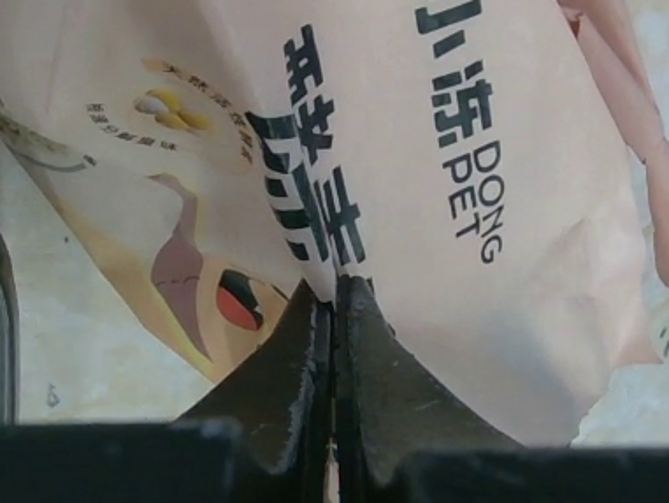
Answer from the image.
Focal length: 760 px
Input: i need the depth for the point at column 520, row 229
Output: Looks like 16.8 centimeters.
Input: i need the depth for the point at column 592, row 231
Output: Looks like 18.2 centimeters.
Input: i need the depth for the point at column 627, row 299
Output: Looks like 19.7 centimeters.
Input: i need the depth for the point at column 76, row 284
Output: Looks like 28.5 centimeters.
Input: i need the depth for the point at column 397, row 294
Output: Looks like 15.7 centimeters.
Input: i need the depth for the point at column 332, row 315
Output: Looks like 12.2 centimeters.
